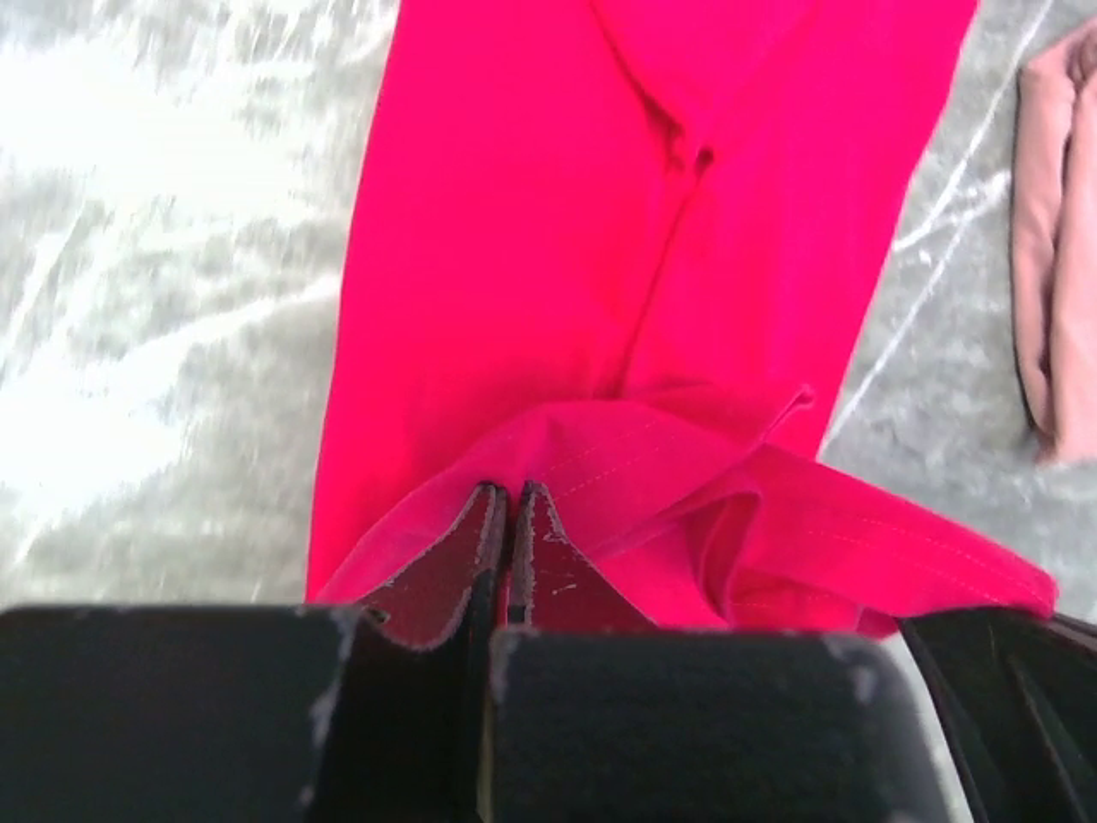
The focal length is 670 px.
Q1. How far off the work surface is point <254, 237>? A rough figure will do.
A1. 0 inches.

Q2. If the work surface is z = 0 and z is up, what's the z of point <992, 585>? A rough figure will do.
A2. 5 inches.

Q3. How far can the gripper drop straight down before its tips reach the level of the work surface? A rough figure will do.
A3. 5 inches.

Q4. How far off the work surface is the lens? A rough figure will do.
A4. 10 inches.

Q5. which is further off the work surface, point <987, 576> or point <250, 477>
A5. Point <987, 576>.

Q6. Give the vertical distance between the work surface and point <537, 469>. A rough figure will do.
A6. 4 inches.

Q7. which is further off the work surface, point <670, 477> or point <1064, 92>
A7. Point <670, 477>.

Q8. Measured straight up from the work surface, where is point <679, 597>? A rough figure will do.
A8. 4 inches.

